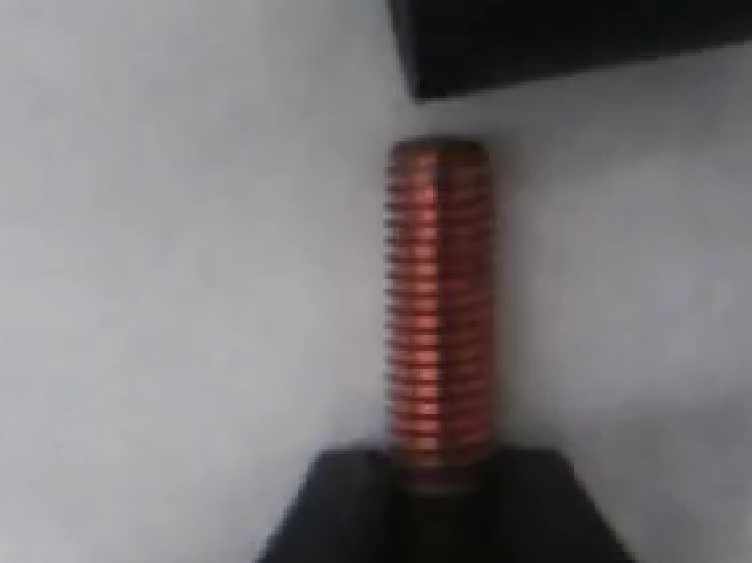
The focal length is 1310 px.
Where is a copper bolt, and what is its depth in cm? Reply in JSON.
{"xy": [439, 179], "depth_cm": 11.1}
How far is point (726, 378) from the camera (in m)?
0.128
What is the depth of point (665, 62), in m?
0.121
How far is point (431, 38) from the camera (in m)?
0.102
